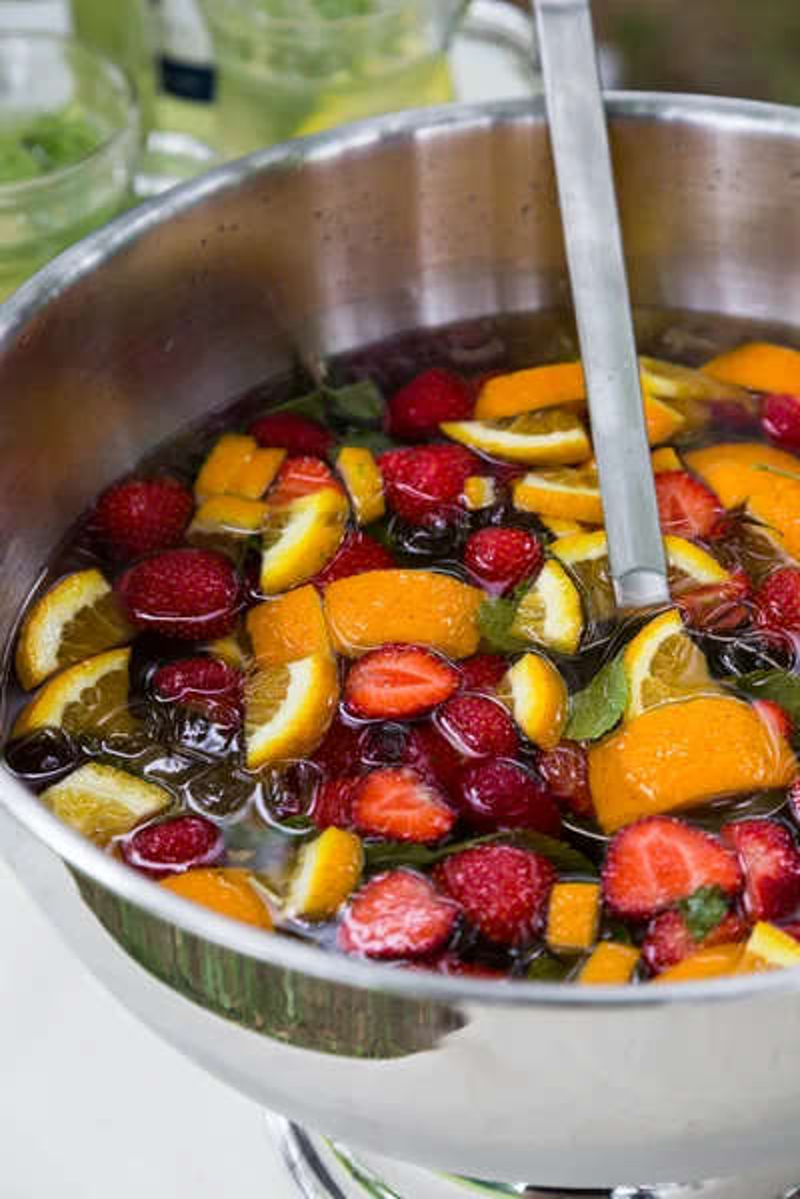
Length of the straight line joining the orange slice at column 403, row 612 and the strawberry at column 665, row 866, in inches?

5.0 in or so.

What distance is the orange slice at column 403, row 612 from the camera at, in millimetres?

Depth: 737 mm.

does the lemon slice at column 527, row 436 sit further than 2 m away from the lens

no

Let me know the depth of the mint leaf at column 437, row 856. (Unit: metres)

0.669 m from the camera.

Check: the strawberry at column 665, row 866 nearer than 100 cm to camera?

yes

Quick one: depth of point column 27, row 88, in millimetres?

It's 1069 mm away.

